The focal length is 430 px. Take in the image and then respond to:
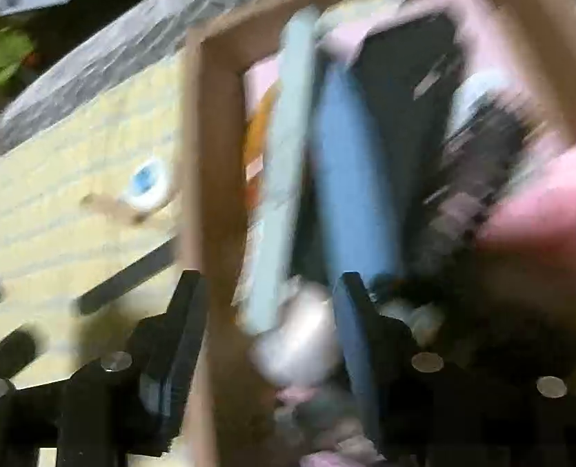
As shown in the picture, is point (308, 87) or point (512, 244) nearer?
point (512, 244)

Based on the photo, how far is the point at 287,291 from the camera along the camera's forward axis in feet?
0.736

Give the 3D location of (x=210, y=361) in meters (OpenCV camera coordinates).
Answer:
(-0.038, 0.065, 0.206)

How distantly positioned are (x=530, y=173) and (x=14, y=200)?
0.570 metres

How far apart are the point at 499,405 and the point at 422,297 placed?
0.120 m

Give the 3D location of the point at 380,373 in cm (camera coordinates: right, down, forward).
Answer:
(1.9, 2.9, 8.3)

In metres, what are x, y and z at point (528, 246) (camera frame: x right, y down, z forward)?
(0.106, 0.009, 0.167)

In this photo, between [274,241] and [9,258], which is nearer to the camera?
[274,241]

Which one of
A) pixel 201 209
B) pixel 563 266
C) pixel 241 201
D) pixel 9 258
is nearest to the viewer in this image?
pixel 563 266

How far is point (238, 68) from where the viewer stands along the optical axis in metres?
0.287

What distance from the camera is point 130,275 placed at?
0.357 m

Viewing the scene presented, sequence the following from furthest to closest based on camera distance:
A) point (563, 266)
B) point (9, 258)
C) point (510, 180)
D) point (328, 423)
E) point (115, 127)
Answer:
point (9, 258) > point (115, 127) > point (328, 423) > point (510, 180) > point (563, 266)

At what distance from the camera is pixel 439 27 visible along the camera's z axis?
0.662 feet

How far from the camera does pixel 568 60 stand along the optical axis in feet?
0.555

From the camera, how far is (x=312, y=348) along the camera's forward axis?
222 mm

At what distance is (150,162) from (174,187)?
3.5 cm

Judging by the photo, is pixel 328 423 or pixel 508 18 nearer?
pixel 328 423

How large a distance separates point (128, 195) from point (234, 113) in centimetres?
16.5

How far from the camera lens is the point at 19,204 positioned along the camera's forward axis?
1.562ft

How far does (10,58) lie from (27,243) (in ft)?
3.240

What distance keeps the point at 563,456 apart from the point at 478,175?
0.466 feet

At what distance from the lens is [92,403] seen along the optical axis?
6.7 centimetres

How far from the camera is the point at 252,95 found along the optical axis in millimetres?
284
